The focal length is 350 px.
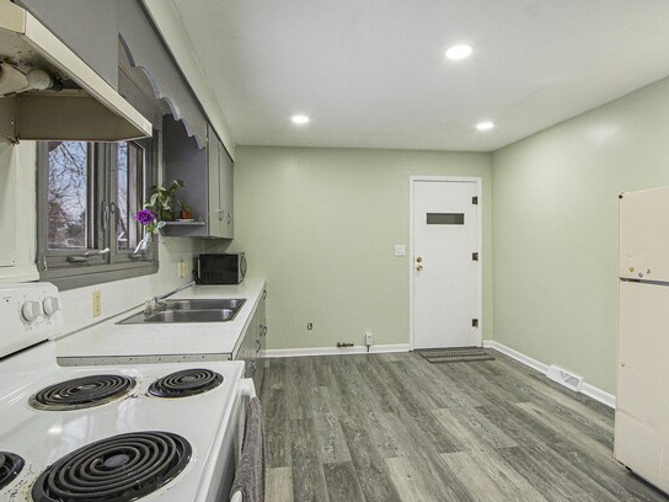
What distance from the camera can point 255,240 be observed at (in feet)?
13.1

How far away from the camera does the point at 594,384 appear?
2.89 m

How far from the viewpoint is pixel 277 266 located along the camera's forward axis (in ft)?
13.2

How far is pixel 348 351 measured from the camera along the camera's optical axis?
4086 millimetres

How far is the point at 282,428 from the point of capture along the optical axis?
2392 mm

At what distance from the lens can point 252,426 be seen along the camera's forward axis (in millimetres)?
810

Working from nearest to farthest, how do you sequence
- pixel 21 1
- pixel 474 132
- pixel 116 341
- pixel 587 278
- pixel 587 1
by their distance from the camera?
pixel 21 1, pixel 116 341, pixel 587 1, pixel 587 278, pixel 474 132

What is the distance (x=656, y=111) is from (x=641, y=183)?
0.49m

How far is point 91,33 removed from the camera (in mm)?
878

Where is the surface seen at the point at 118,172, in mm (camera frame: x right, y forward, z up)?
(-1268, 2042, 457)

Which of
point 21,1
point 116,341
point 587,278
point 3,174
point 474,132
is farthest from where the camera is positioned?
point 474,132

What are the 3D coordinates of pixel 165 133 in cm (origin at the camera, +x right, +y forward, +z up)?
(-128, 264, 89)

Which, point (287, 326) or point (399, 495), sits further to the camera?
point (287, 326)

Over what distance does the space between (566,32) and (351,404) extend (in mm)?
2775

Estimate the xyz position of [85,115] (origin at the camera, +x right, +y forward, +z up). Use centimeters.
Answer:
(-72, 101, 39)

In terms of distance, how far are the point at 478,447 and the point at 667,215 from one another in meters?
1.64

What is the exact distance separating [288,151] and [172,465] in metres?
3.77

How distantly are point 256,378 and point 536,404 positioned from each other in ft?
7.21

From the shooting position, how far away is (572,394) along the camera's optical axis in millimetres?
2967

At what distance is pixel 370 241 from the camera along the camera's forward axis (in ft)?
13.6

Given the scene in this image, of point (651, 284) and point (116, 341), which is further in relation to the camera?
point (651, 284)

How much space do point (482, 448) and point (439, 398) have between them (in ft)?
2.35

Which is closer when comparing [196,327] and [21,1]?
[21,1]
